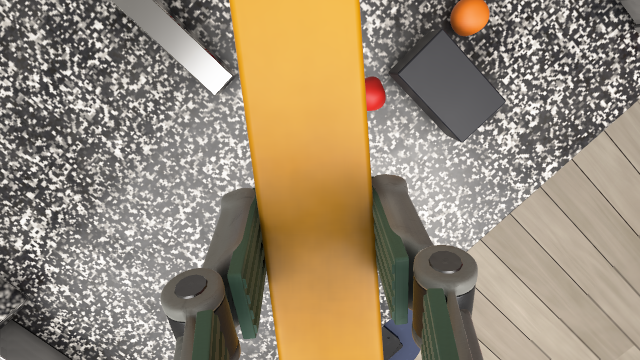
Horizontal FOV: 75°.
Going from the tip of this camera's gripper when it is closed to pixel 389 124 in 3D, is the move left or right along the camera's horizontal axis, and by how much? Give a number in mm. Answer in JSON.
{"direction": "right", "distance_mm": 79}

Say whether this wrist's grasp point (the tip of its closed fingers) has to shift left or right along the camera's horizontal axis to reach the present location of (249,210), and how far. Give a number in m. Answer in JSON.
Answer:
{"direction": "left", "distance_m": 0.021}

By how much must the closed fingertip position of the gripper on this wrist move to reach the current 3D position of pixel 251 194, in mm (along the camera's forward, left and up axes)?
(1, 22, 13)

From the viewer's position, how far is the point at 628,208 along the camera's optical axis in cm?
151.8

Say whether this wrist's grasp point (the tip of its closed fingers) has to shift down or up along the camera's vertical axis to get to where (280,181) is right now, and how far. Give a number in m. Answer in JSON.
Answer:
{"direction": "up", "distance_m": 0.018}

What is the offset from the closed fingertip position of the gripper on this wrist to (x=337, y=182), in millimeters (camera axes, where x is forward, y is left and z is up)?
(-9, -6, 17)

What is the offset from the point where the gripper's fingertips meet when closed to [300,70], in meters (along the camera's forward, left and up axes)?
(-0.017, 0.005, 0.049)

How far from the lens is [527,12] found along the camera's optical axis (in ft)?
1.46

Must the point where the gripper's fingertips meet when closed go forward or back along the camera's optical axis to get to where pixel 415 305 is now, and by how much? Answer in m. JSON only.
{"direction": "back", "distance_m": 0.030}

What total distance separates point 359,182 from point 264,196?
0.03m

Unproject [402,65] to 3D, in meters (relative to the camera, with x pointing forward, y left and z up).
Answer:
(0.416, -0.083, 0.115)

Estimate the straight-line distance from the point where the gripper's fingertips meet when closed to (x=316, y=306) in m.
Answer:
0.02

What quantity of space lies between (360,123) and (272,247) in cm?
4.7

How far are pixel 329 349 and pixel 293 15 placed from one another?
0.349ft

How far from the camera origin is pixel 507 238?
1530 mm

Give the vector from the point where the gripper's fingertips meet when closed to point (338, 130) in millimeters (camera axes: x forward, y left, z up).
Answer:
(-13, -6, 33)

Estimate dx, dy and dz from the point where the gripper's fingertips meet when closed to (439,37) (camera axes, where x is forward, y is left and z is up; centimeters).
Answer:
(26.3, -11.6, 15.5)

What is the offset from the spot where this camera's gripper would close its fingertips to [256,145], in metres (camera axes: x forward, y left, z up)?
(-0.013, 0.018, 0.028)

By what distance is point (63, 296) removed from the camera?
1.674ft

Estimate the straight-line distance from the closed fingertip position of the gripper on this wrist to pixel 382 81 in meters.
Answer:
0.35
